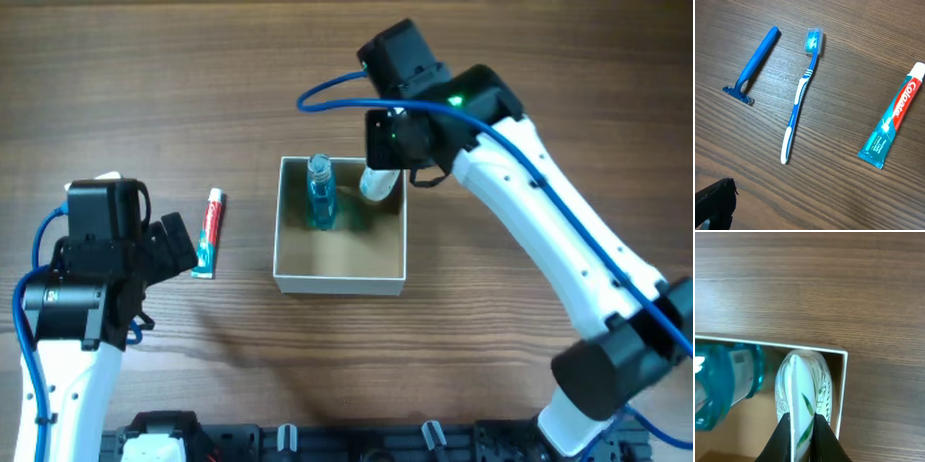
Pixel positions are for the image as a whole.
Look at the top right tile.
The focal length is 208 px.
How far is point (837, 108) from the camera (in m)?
0.281
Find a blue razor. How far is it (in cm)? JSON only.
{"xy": [754, 62], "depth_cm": 27.6}
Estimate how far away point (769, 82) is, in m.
0.289
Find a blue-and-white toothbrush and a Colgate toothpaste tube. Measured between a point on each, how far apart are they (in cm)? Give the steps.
Blue-and-white toothbrush: pixel (800, 96), depth ~ 27.8 cm
Colgate toothpaste tube: pixel (895, 115), depth ~ 25.9 cm
Offset in the image plane ~ 12.4 cm
Depth offset = 27.8 - 25.9 = 1.9 cm
Total distance = sqrt(offset in the image plane**2 + depth offset**2) = sqrt(12.4**2 + 1.9**2) = 12.5 cm
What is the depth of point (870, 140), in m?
0.266
